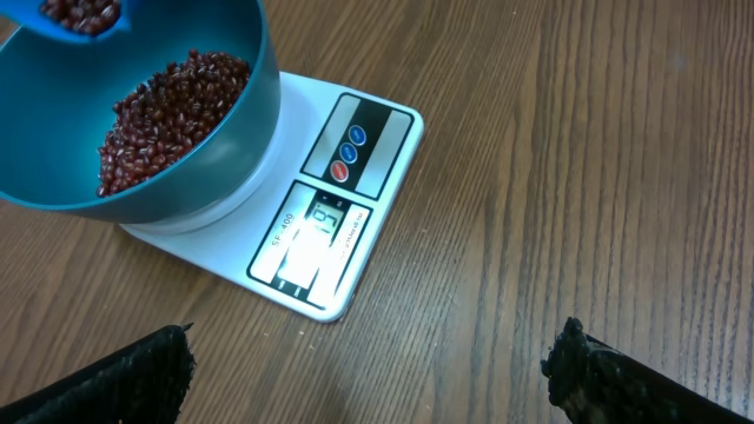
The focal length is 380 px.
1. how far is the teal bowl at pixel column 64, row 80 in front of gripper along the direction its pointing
18.5 centimetres
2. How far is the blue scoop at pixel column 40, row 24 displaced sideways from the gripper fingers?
left by 18.6 centimetres
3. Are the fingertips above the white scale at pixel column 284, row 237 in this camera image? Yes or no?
no
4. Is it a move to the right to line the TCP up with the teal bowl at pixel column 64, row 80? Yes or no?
no
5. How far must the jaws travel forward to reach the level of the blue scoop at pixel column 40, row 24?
16.3 centimetres
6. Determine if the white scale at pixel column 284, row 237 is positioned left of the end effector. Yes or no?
yes
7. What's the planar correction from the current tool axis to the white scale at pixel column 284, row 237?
left by 5.8 centimetres, then down by 4.5 centimetres
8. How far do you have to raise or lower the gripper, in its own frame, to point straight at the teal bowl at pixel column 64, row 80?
up by 4.2 centimetres
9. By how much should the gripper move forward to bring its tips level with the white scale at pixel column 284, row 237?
13.5 centimetres
